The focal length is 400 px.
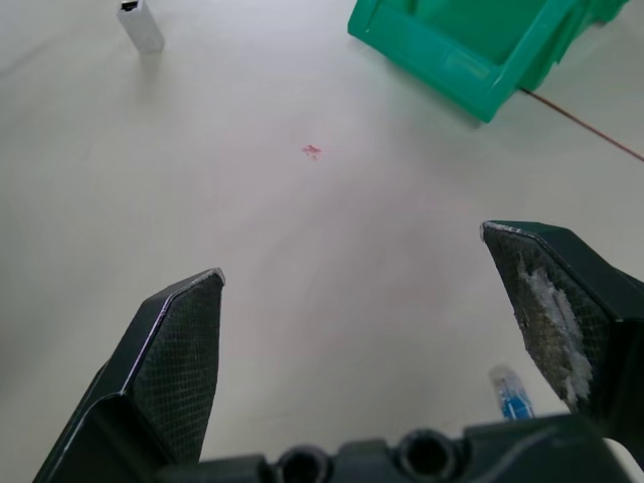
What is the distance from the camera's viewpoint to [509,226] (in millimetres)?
87

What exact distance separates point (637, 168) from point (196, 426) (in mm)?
261

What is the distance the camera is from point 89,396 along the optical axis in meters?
0.060

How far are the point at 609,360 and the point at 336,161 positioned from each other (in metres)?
0.195

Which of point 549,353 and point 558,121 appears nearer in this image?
point 549,353

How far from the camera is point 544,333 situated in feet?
0.250

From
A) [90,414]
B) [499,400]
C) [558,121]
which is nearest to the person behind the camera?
[90,414]

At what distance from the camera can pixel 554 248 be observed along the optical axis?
0.071 metres

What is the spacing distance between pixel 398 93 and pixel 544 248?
0.205 meters

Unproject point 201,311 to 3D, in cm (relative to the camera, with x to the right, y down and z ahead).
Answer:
(-2.5, 1.5, 8.7)

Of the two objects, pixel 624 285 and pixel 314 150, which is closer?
pixel 624 285

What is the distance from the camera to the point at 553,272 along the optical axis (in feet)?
0.230

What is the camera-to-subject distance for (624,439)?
0.203 feet

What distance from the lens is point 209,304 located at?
0.304 ft

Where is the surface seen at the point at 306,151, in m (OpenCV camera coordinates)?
(-0.006, -0.055, 0.244)

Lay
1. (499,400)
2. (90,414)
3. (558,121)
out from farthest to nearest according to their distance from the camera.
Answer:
1. (558,121)
2. (499,400)
3. (90,414)

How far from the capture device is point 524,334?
0.085 meters

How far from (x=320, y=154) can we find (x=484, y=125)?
0.100 metres

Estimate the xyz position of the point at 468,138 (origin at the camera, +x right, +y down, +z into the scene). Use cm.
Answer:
(9.1, -6.1, 23.6)

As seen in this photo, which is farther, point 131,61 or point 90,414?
point 131,61

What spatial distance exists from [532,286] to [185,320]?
0.069m

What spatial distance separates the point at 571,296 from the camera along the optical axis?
0.066 metres
